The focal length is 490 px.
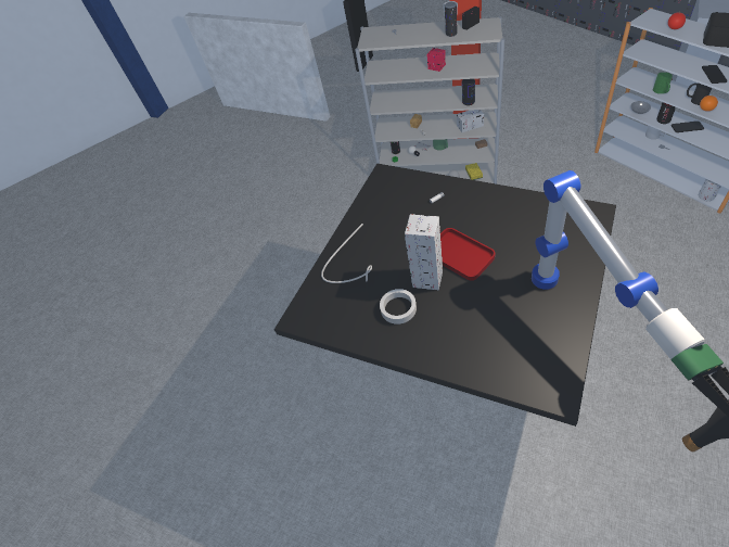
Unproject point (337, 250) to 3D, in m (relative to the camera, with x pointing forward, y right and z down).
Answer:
(1.476, -0.077, -0.070)

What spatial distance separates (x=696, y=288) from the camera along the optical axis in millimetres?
2152

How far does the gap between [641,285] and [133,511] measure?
203.0 cm

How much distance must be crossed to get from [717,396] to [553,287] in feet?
1.73

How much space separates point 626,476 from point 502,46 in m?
1.87

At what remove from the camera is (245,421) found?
84.83 inches

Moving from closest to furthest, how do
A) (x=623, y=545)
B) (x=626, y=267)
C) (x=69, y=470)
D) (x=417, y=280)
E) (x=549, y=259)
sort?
1. (x=626, y=267)
2. (x=549, y=259)
3. (x=417, y=280)
4. (x=623, y=545)
5. (x=69, y=470)

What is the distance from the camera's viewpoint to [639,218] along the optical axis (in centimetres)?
246.2

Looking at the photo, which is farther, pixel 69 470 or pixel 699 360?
pixel 69 470

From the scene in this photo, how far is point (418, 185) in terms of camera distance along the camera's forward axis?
1603mm

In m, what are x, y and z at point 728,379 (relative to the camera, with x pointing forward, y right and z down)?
(0.820, 0.657, 0.191)

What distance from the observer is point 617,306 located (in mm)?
2168

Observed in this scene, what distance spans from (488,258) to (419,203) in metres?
0.32

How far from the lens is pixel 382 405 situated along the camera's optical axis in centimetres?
208.4

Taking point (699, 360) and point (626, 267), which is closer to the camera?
point (699, 360)

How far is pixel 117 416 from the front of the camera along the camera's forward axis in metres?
2.29

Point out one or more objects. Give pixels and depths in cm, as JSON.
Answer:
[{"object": "tray", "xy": [464, 254], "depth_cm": 138.4}, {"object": "box", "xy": [424, 251], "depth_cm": 120.9}]

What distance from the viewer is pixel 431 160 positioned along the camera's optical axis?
274.7 centimetres
